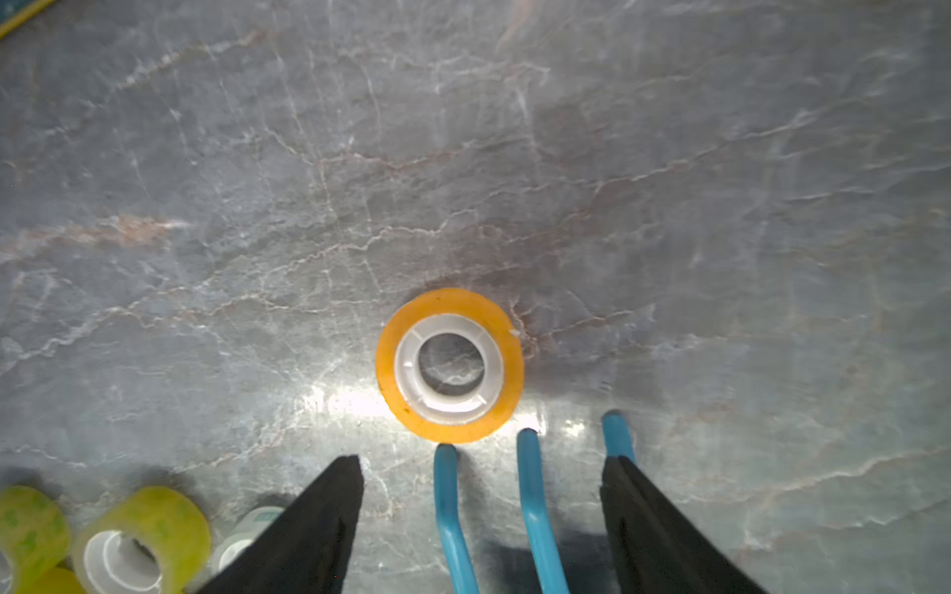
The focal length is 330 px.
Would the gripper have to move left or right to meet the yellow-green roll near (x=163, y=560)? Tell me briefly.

My answer: left.

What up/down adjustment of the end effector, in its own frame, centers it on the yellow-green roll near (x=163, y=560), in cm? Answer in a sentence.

The gripper should go 6.4 cm down.

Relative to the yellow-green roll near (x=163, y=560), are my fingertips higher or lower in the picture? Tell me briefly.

In the picture, the fingertips appear higher than the yellow-green roll near (x=163, y=560).

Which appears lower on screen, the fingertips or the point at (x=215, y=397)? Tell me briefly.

In the 2D image, the fingertips appear lower than the point at (x=215, y=397).

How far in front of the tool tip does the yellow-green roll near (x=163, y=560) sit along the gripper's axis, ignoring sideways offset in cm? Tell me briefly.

1.1 cm or so.

